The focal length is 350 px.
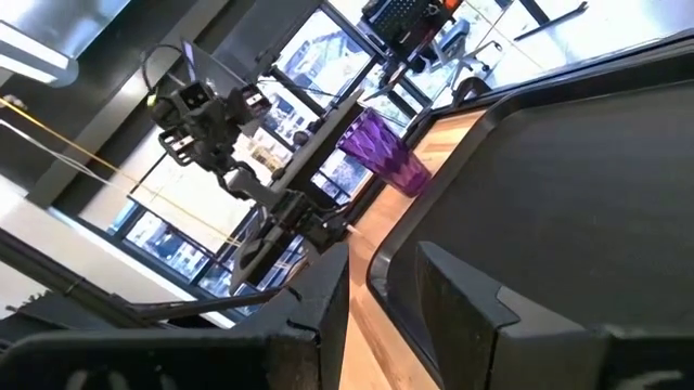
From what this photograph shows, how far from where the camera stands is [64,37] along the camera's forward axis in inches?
95.12

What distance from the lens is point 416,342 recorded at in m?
0.336

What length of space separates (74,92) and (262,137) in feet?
8.774

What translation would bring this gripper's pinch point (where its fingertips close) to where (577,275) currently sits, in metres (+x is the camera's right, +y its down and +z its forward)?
(0.163, 0.044, 0.161)

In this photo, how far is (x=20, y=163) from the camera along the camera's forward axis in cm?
312.2

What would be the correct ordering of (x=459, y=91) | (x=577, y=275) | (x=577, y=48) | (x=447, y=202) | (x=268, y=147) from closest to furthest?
1. (x=577, y=275)
2. (x=447, y=202)
3. (x=459, y=91)
4. (x=268, y=147)
5. (x=577, y=48)

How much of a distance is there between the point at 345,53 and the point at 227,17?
1190 millimetres

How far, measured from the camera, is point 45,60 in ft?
6.918

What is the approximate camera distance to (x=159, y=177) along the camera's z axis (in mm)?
3230

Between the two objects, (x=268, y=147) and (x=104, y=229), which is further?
(x=104, y=229)

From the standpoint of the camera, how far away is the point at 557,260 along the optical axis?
29.3 centimetres

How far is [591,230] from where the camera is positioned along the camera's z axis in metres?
0.288

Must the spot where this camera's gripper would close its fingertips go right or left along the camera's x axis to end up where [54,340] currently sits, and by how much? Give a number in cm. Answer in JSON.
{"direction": "left", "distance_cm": 3.9}

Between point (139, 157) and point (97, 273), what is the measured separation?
3.831 ft

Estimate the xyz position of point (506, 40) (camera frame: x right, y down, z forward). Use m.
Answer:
(1.476, -1.502, 3.370)

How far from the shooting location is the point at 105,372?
0.114 feet

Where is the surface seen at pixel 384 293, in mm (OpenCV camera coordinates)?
(40, 127, 461)

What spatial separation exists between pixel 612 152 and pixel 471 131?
242 millimetres

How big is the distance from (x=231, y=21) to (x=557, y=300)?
12.499 ft

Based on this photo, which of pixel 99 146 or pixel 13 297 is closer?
pixel 13 297

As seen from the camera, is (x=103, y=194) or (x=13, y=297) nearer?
(x=13, y=297)

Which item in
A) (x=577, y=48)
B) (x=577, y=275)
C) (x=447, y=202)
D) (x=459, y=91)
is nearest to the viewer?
(x=577, y=275)

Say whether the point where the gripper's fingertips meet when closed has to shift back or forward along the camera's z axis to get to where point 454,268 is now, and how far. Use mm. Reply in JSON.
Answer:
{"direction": "back", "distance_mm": 24}

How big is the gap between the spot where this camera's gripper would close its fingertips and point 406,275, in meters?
0.371

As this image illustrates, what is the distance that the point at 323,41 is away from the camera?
3596 millimetres

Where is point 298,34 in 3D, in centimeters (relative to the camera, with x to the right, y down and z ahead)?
(-56.1, -164.4, 355.1)

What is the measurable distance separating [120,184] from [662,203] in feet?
12.777
